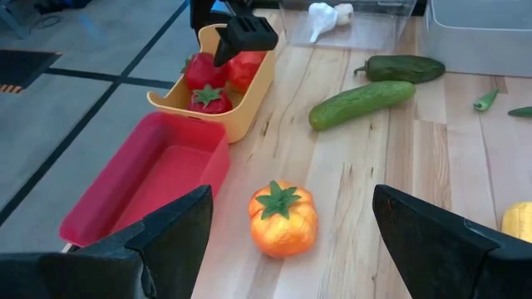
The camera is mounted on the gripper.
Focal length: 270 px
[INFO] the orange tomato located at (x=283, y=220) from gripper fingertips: 159 millimetres
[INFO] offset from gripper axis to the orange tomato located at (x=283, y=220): right 3 millimetres, then down 96 millimetres
